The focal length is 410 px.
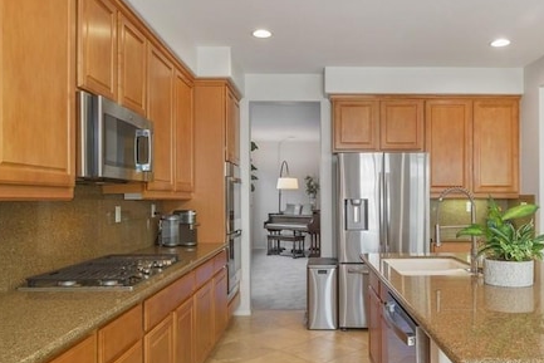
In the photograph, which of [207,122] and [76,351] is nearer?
[76,351]

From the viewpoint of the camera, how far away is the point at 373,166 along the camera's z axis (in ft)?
12.9

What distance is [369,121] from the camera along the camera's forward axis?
4220 mm

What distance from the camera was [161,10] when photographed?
9.73ft

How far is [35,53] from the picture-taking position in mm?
1660

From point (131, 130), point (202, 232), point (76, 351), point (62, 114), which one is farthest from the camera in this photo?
point (202, 232)

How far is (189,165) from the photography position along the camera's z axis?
370 cm

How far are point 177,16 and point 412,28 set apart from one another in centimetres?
179

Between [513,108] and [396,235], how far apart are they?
6.21ft

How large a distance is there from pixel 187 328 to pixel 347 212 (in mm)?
1946

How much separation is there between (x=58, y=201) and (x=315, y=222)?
261 inches

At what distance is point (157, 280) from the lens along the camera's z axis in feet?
6.75

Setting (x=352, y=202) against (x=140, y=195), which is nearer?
(x=140, y=195)

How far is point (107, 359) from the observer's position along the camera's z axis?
159 cm

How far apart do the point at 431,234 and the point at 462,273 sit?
2.20 m

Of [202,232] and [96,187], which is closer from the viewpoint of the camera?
[96,187]

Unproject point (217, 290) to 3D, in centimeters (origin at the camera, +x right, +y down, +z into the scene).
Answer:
(-43, 89, 338)

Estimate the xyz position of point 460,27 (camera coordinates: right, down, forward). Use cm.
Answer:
(149, -122, 317)

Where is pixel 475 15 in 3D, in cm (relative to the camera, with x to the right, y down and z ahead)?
(150, -122, 296)

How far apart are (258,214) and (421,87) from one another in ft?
22.9

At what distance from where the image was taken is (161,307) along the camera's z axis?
7.02 feet

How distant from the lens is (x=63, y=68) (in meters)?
1.83

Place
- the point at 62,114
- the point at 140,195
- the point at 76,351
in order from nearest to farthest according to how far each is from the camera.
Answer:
1. the point at 76,351
2. the point at 62,114
3. the point at 140,195
